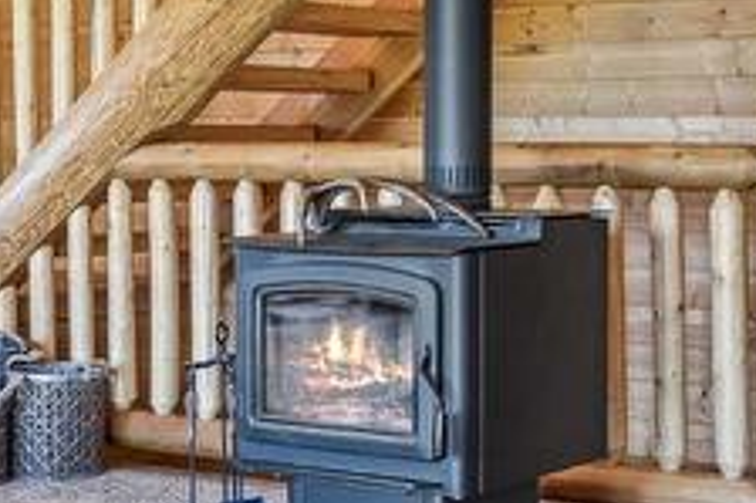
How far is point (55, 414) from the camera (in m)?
5.500
